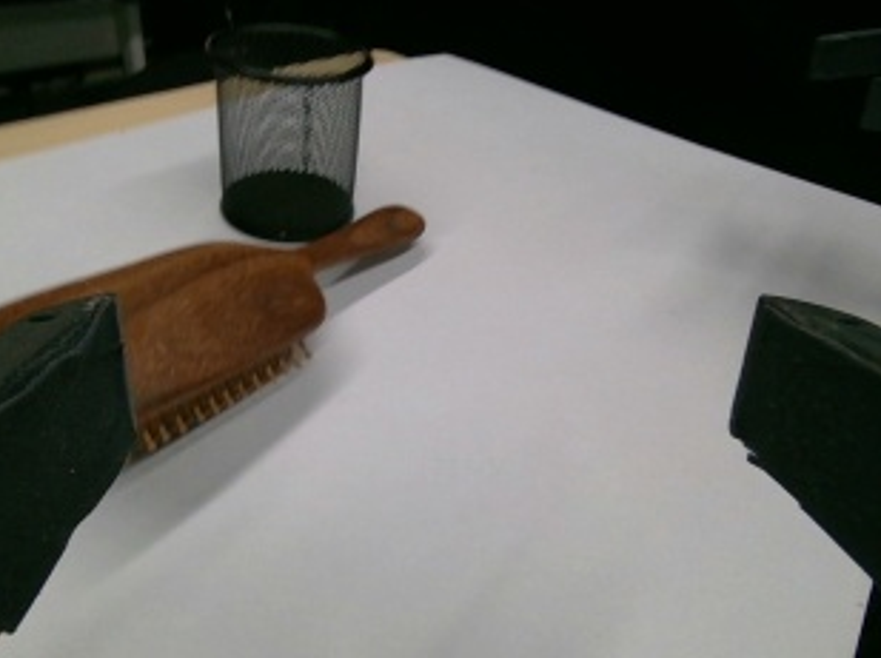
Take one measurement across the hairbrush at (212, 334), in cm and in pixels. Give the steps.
Physical size ≈ 7.2 cm
Opposite edges: (186, 248), (234, 404)
Size in the image = sqrt((234 - 186)^2 + (404 - 248)^2) = 163 px
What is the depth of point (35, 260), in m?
0.32
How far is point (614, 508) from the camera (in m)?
0.24
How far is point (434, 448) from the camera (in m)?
0.26
